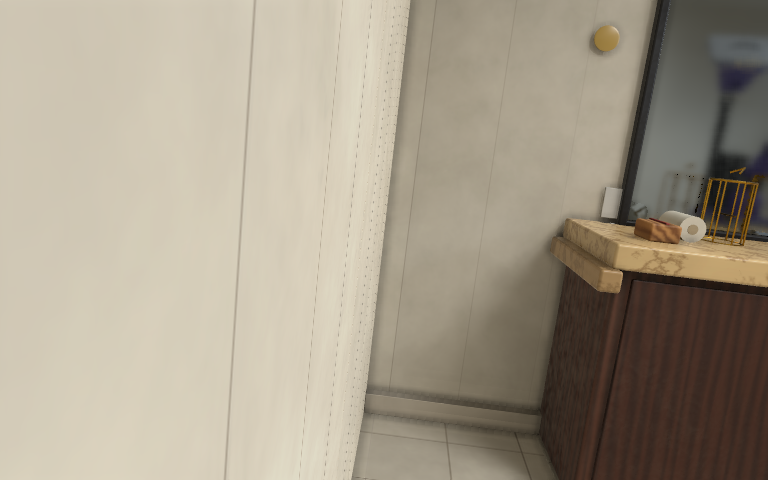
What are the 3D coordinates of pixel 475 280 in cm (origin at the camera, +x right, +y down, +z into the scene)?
(37.9, 16.8, 224.5)

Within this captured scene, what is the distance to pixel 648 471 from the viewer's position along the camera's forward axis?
1.79 m

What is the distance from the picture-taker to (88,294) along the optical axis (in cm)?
13.3

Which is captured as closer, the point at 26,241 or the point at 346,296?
the point at 26,241

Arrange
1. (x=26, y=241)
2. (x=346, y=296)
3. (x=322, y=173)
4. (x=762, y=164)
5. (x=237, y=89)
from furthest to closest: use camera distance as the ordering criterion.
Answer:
(x=762, y=164) > (x=346, y=296) > (x=322, y=173) > (x=237, y=89) > (x=26, y=241)

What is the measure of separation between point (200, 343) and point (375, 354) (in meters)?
2.16

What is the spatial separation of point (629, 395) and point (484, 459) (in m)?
0.63

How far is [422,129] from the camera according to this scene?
2146 mm

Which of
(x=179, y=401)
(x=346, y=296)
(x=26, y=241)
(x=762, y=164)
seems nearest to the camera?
(x=26, y=241)

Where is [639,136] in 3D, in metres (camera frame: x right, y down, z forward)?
(0.976, -0.395, 2.069)

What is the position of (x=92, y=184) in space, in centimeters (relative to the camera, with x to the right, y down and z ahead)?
(-7.0, -1.3, 12.9)

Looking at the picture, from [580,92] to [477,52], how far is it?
42.7 centimetres

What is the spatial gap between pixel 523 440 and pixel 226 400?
2.22 meters

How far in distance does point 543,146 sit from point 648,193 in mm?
449

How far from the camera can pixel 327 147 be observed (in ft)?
1.57

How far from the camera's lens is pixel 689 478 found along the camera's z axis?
5.850ft

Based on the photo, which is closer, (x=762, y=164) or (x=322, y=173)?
(x=322, y=173)

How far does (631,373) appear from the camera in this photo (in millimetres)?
1729

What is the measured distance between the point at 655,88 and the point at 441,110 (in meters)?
0.81

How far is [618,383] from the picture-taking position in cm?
173.7

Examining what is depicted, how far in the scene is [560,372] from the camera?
6.919ft

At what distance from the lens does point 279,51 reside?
11.12 inches

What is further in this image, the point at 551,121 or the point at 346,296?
the point at 551,121
